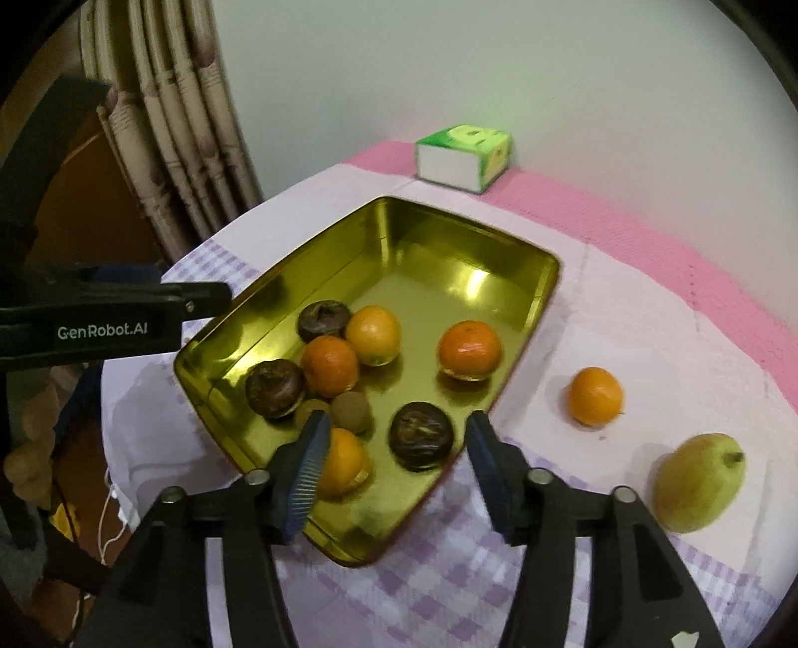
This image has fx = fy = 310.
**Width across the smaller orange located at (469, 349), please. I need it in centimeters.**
About 3.9cm, judging by the image.

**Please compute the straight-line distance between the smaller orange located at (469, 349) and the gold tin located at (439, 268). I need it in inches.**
That's roughly 4.4in.

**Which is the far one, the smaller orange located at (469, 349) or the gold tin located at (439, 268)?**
The gold tin.

